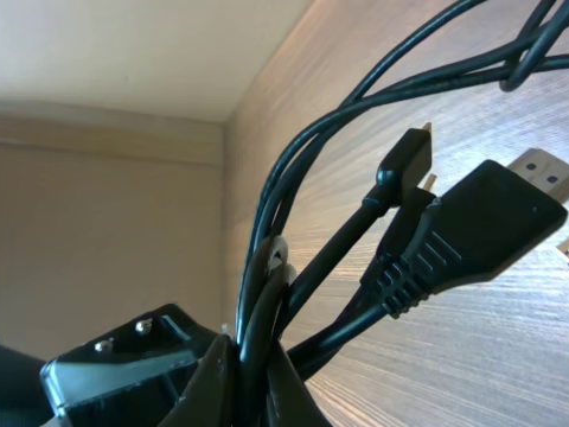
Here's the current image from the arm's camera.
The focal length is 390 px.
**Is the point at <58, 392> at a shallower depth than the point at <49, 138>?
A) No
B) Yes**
B

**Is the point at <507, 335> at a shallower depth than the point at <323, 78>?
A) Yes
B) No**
A

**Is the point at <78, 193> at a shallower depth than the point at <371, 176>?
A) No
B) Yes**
A

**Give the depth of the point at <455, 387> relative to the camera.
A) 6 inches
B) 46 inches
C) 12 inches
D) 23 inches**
C

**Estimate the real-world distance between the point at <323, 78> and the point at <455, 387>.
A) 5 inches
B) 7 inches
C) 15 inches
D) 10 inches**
C

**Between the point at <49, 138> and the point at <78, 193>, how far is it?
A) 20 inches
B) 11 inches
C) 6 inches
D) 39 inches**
C

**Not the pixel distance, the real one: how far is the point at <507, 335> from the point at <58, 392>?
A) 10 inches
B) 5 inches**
A

